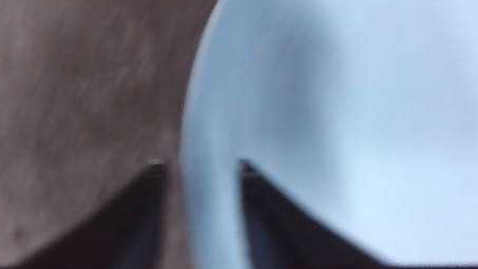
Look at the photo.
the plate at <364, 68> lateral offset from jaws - Right: 5.2 cm
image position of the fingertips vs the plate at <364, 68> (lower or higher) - Lower
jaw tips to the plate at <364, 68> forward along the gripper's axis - 4.2 cm
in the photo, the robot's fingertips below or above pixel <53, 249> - Above
